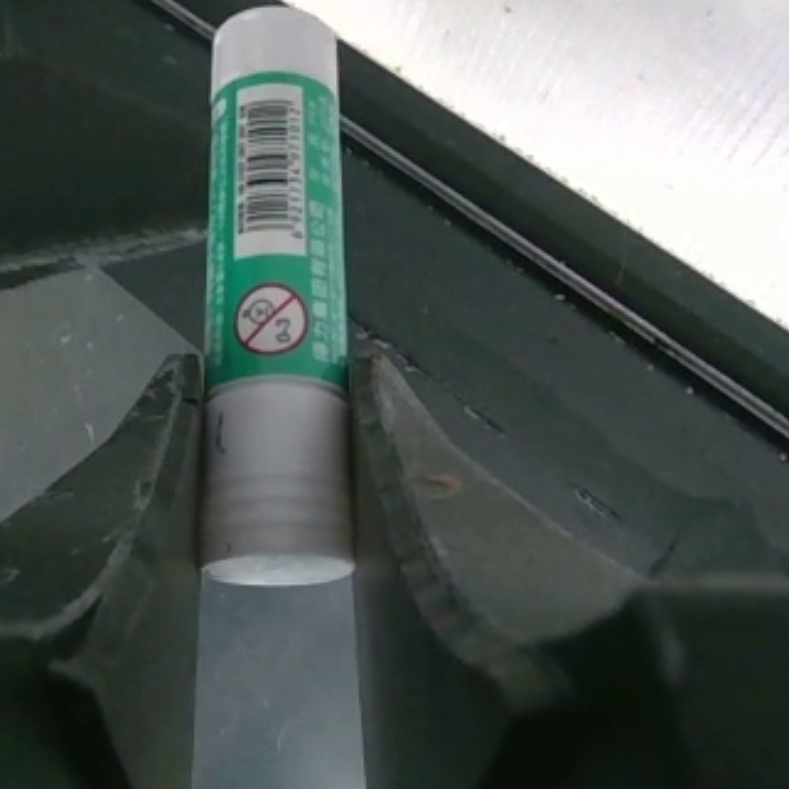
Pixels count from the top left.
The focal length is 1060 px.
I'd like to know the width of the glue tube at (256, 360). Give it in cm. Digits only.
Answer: 1.8
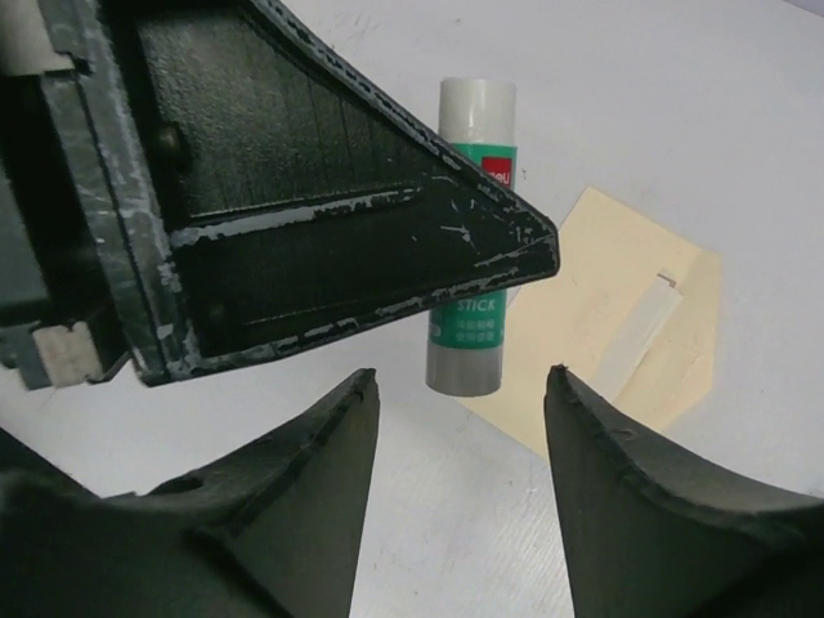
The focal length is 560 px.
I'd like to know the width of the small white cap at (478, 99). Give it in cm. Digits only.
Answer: 1.7
